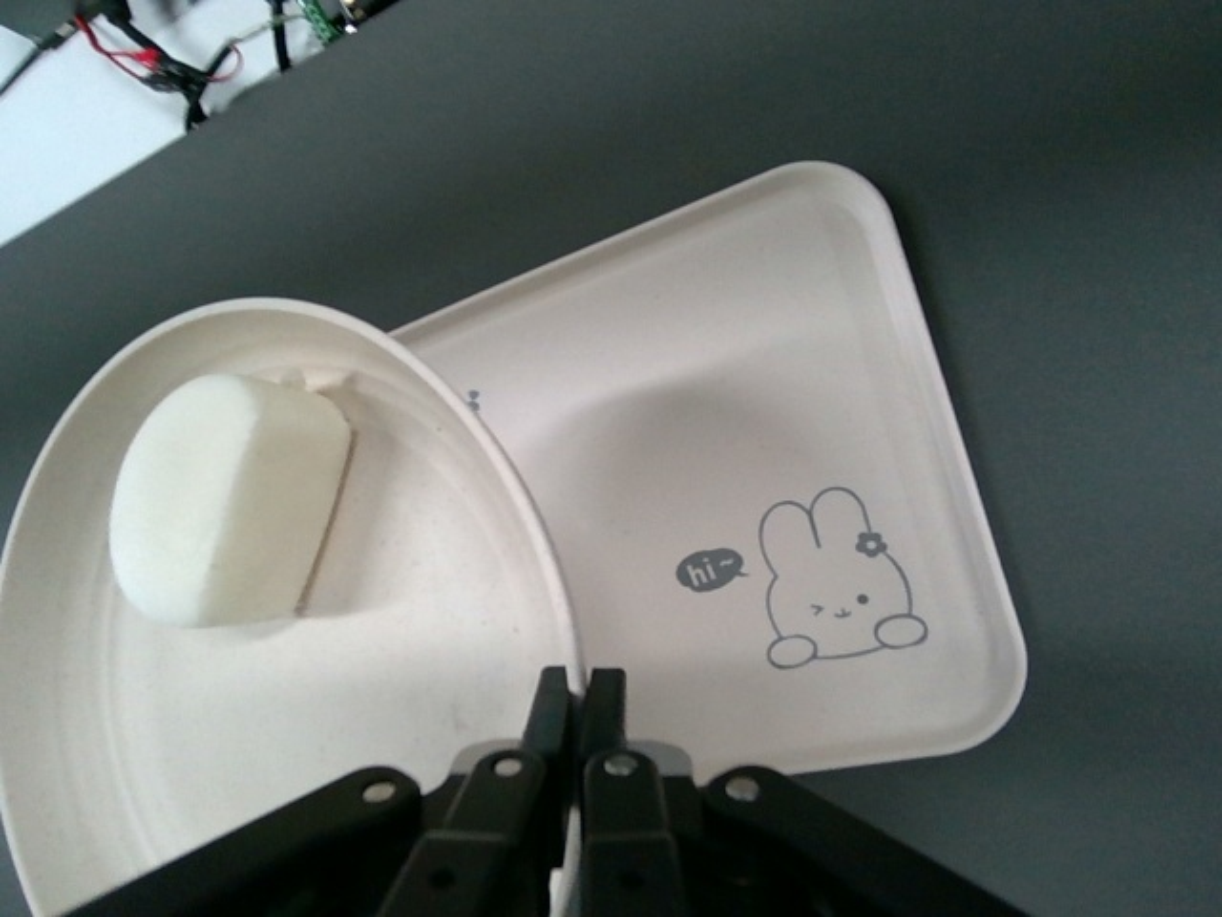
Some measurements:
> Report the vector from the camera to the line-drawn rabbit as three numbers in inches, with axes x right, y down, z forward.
[3.3, 1.9, 10.9]
